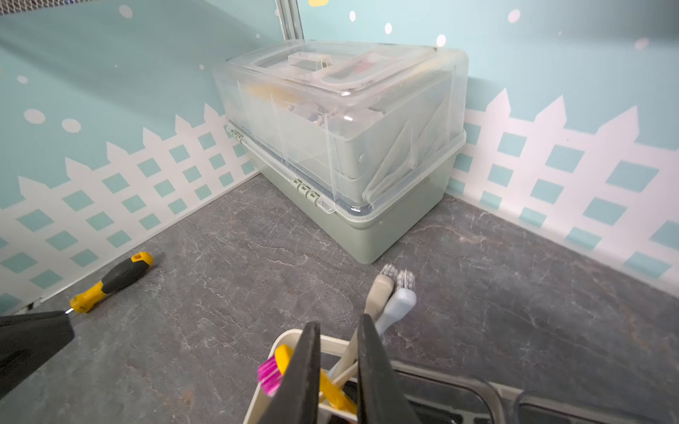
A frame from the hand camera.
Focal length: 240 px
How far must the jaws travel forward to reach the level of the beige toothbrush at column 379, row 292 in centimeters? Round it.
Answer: 3 cm
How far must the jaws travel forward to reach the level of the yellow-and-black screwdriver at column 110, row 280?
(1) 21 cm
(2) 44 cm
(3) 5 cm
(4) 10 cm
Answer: 1
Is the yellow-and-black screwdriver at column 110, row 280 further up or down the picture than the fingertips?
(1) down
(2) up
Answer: 2
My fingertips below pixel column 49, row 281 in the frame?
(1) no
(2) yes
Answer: 2
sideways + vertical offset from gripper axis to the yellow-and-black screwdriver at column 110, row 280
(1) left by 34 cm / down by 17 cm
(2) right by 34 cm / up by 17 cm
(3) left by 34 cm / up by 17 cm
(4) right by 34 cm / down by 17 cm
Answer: 1
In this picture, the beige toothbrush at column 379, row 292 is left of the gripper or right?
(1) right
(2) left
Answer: 1
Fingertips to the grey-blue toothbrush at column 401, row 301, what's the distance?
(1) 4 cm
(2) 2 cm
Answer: 1
